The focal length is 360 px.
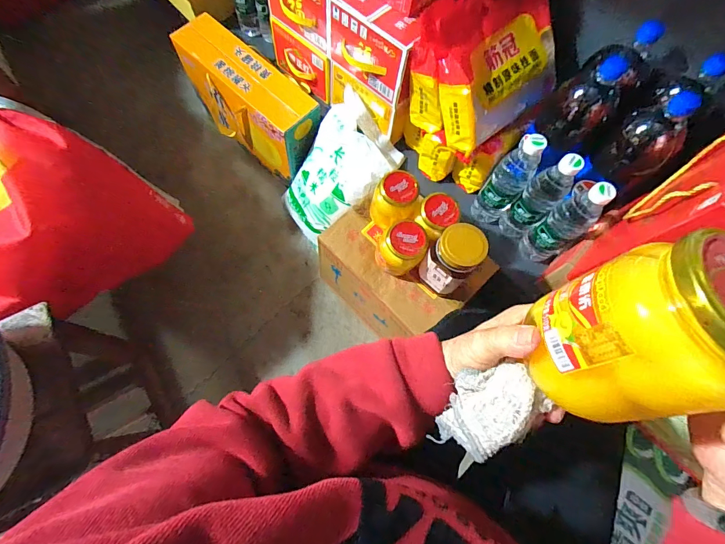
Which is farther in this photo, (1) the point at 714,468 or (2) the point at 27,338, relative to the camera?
(2) the point at 27,338

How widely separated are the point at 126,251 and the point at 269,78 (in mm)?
562

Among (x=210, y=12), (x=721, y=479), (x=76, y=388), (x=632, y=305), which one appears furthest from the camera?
(x=210, y=12)

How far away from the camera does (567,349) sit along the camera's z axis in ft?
0.698

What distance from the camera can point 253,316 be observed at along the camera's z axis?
1000 millimetres

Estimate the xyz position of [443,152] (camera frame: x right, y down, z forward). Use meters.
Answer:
(0.170, -0.256, 0.779)

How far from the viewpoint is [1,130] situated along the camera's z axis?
1.969 ft

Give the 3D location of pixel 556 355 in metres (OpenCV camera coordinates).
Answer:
(0.111, 0.047, 0.219)

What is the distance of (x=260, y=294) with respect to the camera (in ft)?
3.322

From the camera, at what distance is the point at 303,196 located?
92.5 cm

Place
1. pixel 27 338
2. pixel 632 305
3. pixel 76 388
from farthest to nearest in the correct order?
pixel 76 388 → pixel 27 338 → pixel 632 305

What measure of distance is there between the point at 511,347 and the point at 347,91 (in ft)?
2.465

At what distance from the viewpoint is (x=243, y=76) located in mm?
864

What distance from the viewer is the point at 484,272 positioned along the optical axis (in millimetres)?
780

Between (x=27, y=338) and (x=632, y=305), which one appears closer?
(x=632, y=305)

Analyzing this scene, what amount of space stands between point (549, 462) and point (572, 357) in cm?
29.5

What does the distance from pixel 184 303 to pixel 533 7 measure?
3.313 feet

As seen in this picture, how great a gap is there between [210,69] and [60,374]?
0.789 m

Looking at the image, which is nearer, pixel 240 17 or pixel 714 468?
pixel 714 468

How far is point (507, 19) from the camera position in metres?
0.650

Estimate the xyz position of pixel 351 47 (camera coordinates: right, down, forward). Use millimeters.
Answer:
(-24, -455, 722)

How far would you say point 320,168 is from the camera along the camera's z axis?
86.9 centimetres

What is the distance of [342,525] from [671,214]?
0.564m
